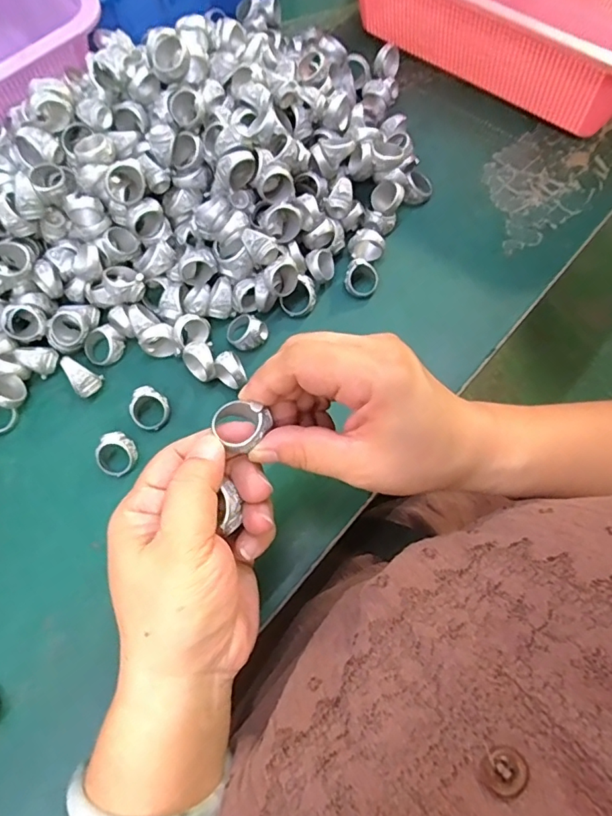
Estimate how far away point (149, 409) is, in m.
0.324
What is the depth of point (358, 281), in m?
0.361
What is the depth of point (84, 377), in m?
0.330
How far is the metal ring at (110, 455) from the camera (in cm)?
32.0
